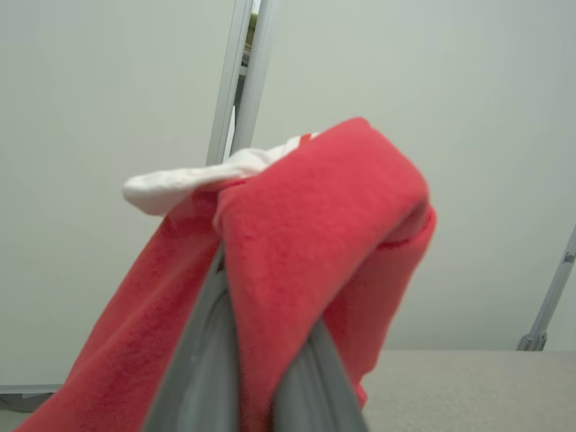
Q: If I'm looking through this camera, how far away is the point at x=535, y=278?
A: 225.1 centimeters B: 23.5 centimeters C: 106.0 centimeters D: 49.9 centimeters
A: C: 106.0 centimeters
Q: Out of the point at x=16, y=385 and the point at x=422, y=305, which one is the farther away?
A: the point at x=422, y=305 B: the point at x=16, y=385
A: A: the point at x=422, y=305
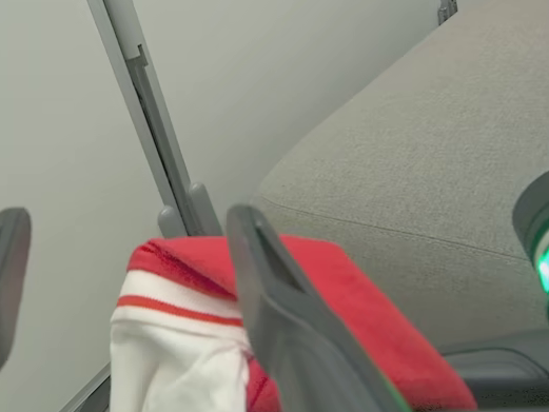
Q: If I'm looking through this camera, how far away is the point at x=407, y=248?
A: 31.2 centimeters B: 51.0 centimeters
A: B: 51.0 centimeters
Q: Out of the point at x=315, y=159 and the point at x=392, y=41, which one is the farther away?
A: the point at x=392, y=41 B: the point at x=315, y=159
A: A: the point at x=392, y=41
